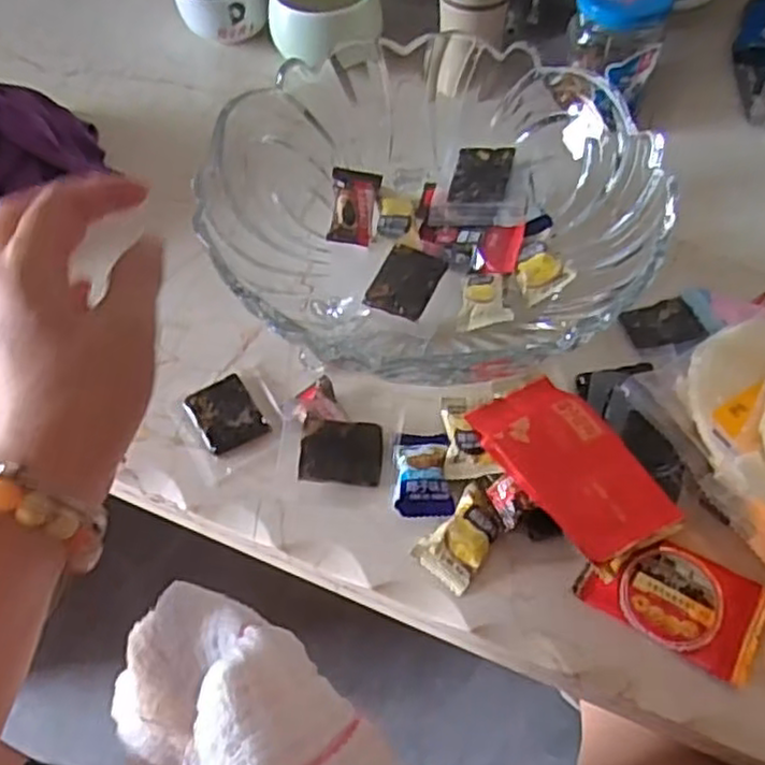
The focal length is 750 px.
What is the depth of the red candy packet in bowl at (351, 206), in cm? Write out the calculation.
Edges: (358, 171), (350, 244)
Actual size ≈ 4.3 cm
Apparent size = √((358 - 350)² + (244 - 171)²) = 73 px
Depth = focal length × actual size / apparent size = 750 × 4.3 / 73 = 44.2 cm
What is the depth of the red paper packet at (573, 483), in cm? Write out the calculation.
Edges: (507, 394), (644, 544)
Actual size ≈ 9.8 cm
Apparent size = √((644 - 507)² + (544 - 394)²) = 203 px
Depth = focal length × actual size / apparent size = 750 × 9.8 / 203 = 36.2 cm
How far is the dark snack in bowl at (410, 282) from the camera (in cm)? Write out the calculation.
Edges: (423, 251), (388, 313)
Actual size ≈ 3.9 cm
Apparent size = √((423 - 388)² + (313 - 251)²) = 71 px
Depth = focal length × actual size / apparent size = 750 × 3.9 / 71 = 41.2 cm
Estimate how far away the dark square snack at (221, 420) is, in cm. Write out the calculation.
Edges: (210, 384), (245, 445)
Actual size ≈ 3.8 cm
Apparent size = √((245 - 210)² + (445 - 384)²) = 70 px
Depth = focal length × actual size / apparent size = 750 × 3.8 / 70 = 40.7 cm
